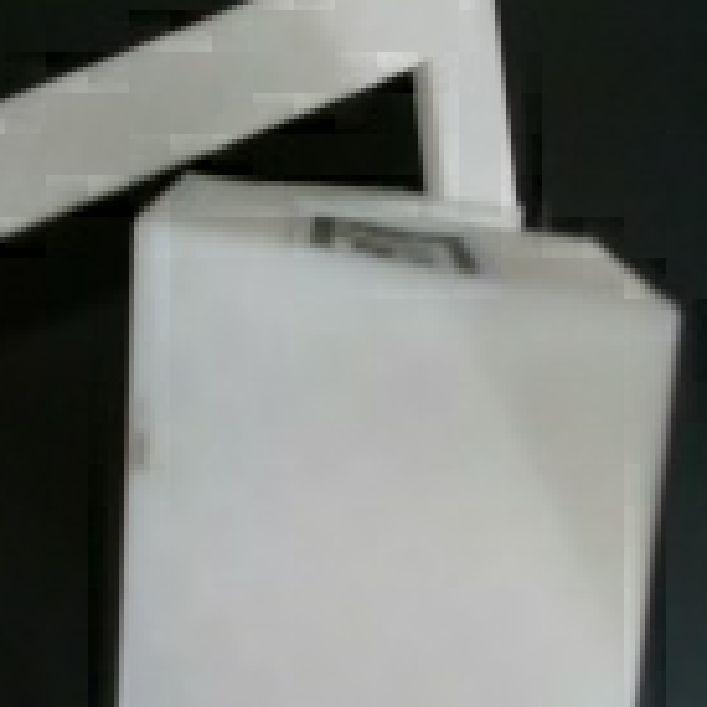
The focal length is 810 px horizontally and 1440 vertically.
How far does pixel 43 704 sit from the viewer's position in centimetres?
26.8

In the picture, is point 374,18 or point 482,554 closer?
point 482,554

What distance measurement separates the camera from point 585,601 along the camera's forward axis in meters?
0.09

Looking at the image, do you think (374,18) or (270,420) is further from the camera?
(374,18)

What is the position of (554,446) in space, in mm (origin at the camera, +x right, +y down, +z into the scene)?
(21, 6, 89)

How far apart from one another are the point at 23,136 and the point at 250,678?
0.544ft

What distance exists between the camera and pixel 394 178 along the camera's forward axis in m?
0.27

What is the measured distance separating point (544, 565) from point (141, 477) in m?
0.04

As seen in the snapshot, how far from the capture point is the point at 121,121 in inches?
8.95

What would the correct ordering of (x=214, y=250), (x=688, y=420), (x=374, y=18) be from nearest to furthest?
(x=214, y=250) → (x=374, y=18) → (x=688, y=420)

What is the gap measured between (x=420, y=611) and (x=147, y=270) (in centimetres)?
3.6

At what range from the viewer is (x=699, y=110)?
0.906 ft

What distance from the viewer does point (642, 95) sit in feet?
0.90

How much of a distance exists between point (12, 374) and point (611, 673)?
0.712ft

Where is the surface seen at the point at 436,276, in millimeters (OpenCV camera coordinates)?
(9, -5, 87)

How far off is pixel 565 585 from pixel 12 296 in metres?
0.21

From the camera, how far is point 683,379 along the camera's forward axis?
0.926ft

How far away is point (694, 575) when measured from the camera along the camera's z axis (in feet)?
0.94

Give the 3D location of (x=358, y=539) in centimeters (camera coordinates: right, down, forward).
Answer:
(0.1, 1.1, 9.0)

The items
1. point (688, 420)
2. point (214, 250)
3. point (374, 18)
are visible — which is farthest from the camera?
point (688, 420)

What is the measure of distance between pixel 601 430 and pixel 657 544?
213 millimetres

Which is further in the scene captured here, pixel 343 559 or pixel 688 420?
pixel 688 420

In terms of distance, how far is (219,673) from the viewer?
91mm
